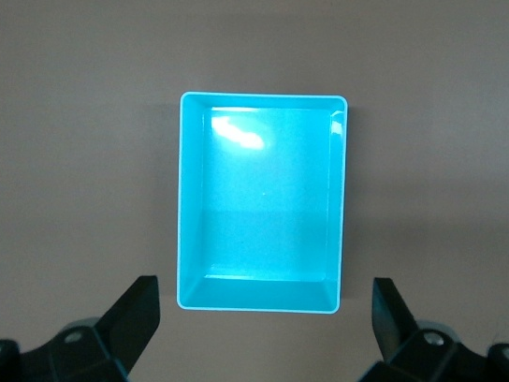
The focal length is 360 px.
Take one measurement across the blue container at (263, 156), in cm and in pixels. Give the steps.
True size: about 24.7 cm
Opposite edges: (179, 200), (342, 204)
Size in the image = sqrt((342 - 179)^2 + (204 - 200)^2) = 163 px
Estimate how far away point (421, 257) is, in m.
0.635
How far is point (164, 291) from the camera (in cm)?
63.6
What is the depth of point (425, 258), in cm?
63.5
